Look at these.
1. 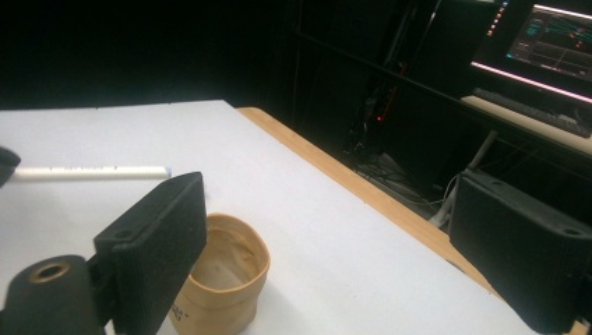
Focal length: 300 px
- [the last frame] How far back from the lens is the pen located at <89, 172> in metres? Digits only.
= 0.3
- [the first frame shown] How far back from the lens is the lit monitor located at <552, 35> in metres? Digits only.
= 1.2
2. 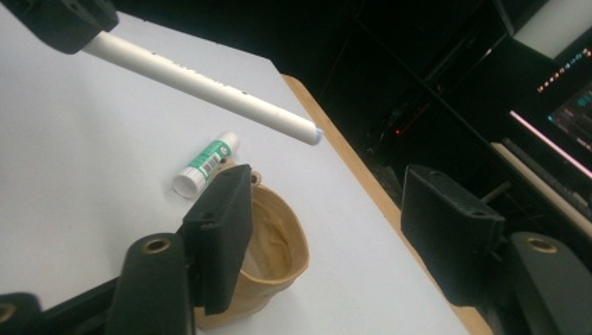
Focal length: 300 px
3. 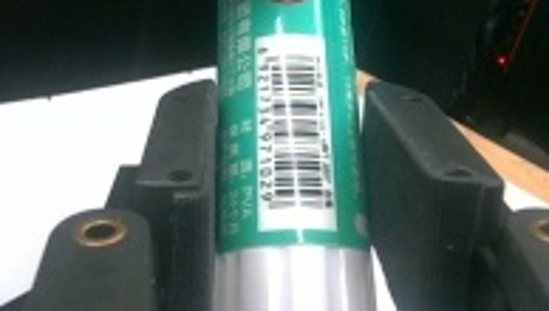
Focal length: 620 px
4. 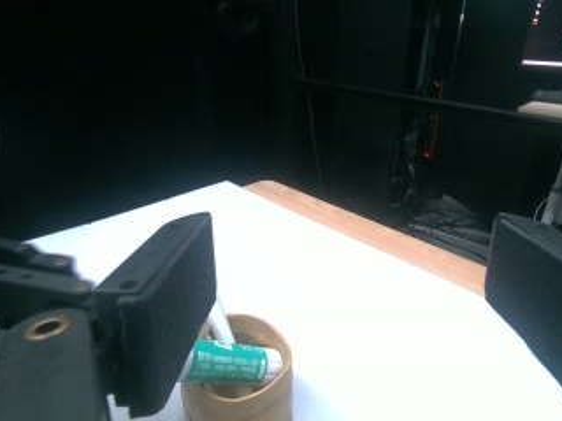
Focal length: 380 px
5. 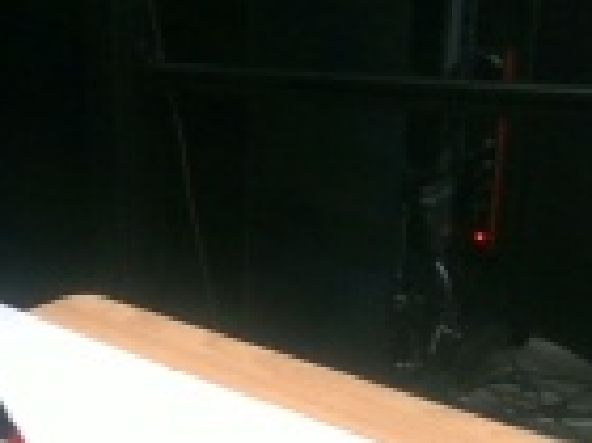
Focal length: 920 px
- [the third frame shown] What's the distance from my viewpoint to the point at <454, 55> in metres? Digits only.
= 1.5
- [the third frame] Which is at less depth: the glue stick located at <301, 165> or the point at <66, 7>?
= glue stick located at <301, 165>
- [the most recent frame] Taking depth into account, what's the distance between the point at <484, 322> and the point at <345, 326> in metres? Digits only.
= 0.6
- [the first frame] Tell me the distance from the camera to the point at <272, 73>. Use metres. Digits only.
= 1.5
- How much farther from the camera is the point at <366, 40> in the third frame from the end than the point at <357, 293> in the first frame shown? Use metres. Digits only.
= 1.1
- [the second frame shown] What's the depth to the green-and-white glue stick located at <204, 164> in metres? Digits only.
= 0.3
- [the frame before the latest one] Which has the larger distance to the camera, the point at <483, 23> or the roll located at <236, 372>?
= point at <483, 23>
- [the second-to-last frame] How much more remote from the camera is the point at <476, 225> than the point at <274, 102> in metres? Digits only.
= 0.4
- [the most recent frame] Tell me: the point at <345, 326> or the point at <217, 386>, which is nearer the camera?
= point at <217, 386>
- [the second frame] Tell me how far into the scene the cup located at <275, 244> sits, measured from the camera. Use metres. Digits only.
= 0.2
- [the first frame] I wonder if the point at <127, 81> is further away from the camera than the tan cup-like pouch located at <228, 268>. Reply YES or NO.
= YES
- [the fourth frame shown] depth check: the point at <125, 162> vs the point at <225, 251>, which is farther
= point at <125, 162>
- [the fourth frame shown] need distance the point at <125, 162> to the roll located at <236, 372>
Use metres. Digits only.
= 1.2
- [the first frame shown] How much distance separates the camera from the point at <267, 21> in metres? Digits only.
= 1.5
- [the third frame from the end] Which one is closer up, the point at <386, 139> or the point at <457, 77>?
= point at <386, 139>
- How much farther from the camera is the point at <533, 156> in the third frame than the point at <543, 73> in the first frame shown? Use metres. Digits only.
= 0.8
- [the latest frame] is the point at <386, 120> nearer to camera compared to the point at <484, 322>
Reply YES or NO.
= YES
